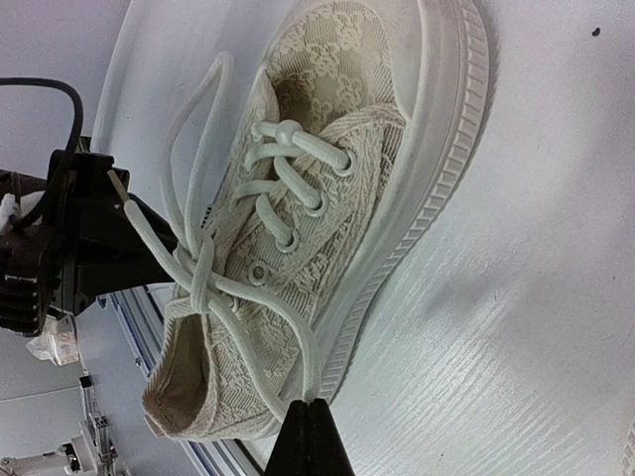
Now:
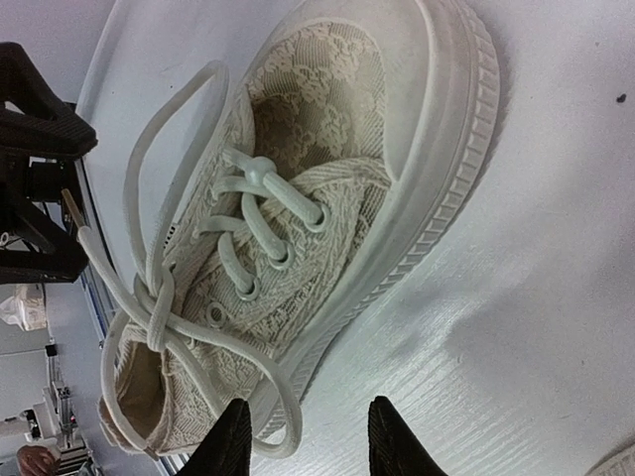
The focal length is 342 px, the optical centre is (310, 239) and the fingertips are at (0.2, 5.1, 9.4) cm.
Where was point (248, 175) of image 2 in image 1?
[278, 136]
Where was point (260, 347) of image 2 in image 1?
[304, 298]
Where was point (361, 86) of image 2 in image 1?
[367, 49]
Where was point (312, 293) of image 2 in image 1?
[348, 233]
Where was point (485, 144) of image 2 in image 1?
[483, 89]
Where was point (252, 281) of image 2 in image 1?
[291, 233]
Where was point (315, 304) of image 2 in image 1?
[352, 245]
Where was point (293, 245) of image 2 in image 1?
[326, 192]
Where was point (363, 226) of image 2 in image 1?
[387, 164]
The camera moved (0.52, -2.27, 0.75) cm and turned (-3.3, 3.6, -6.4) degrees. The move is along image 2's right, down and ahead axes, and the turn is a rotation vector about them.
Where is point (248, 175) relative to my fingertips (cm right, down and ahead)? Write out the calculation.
Match in image 1: (278, 136)
Lens distortion: small
With the camera's turn undone = (278, 136) rotated by (3.3, -3.6, 6.4) degrees = (269, 109)
Parallax in y = 109 − 175 = -66 px
Pixels from centre = 109 − 239 = -130 px
Depth = (focal length × move down − pixels from centre × move ahead) ÷ parallax = (342 × (-2.27) − (-130) × 0.75) ÷ (-66) = (-776.34 − (-97.5)) ÷ (-66) = -678.84 ÷ (-66) = 10.3 cm
Right of the camera = (x − centre x) × depth ÷ focal length = (248 − 310) × 10.3 ÷ 342 = -1.9 cm
Down from the camera = (y − centre y) × depth ÷ focal length = (175 − 239) × 10.3 ÷ 342 = -1.9 cm
From the fingertips = (right, down, depth) − fingertips = (-1.9, -1.9, 10.3) − (0.2, 5.1, 9.4) = (-2.1, -7.0, 0.9) cm
Between the fingers? no
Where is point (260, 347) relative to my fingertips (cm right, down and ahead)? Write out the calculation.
Match in image 1: (304, 298)
Lens distortion: small
With the camera's turn undone = (304, 298) rotated by (3.3, -3.6, 6.4) degrees = (277, 276)
Parallax in y = 276 − 347 = -71 px
Pixels from centre = 276 − 239 = 37 px
Depth = (focal length × move down − pixels from centre × move ahead) ÷ parallax = (342 × (-2.27) − 37 × 0.75) ÷ (-71) = (-776.34 − 27.75) ÷ (-71) = -804.09 ÷ (-71) = 11.3 cm
Right of the camera = (x − centre x) × depth ÷ focal length = (260 − 310) × 11.3 ÷ 342 = -1.7 cm
Down from the camera = (y − centre y) × depth ÷ focal length = (347 − 239) × 11.3 ÷ 342 = 3.6 cm
From the fingertips = (right, down, depth) − fingertips = (-1.7, 3.6, 11.3) − (0.2, 5.1, 9.4) = (-1.9, -1.5, 1.9) cm
Between the fingers? no
